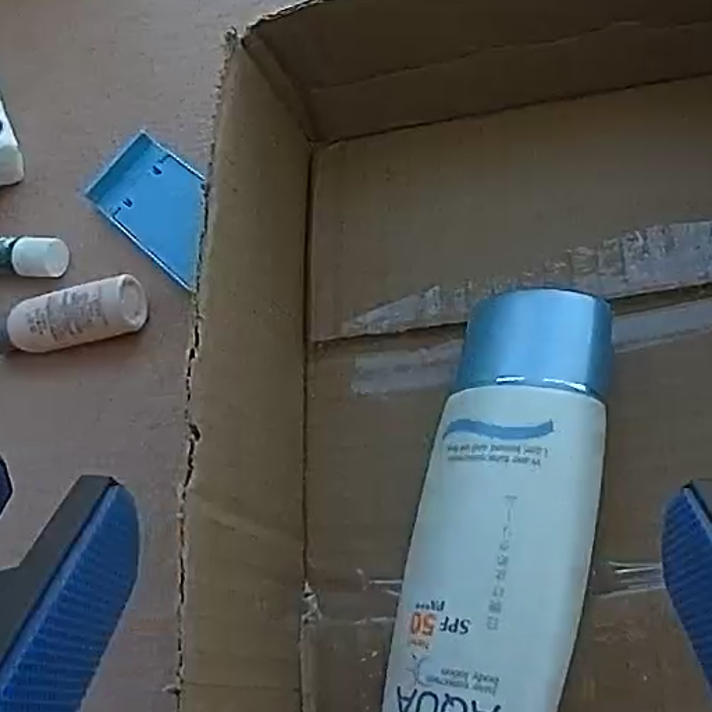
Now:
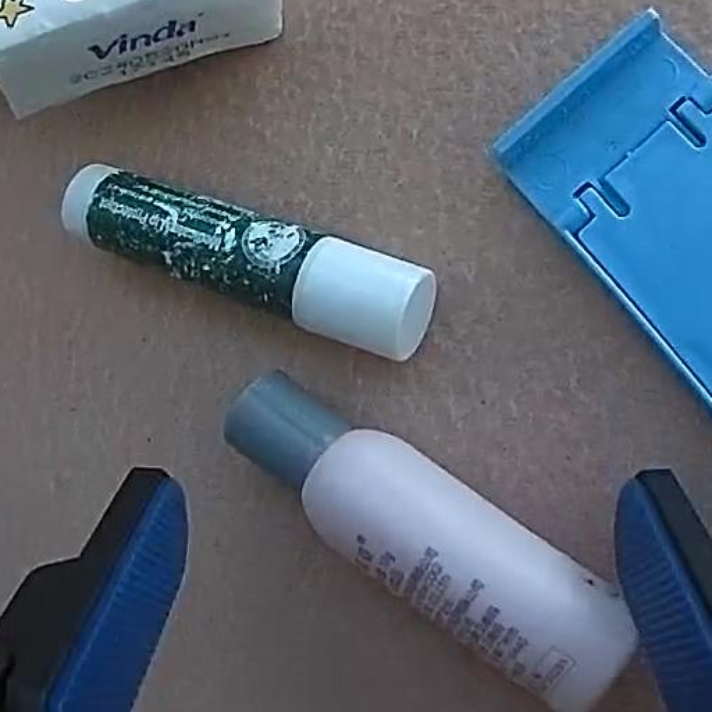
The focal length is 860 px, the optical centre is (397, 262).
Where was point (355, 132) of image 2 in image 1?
[46, 207]
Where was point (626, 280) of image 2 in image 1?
[129, 227]
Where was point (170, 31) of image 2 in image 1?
out of view
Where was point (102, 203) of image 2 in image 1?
out of view
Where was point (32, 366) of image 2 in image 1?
out of view
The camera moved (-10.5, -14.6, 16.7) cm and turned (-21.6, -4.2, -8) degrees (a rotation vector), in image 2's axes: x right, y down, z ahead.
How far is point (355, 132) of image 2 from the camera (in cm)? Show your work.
Same point in image 1: (46, 207)
Lens distortion: too large to triangulate
Depth ≈ 15.2 cm
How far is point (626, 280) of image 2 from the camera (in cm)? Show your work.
Same point in image 1: (129, 227)
Lens distortion: too large to triangulate
Depth ≈ 12.9 cm
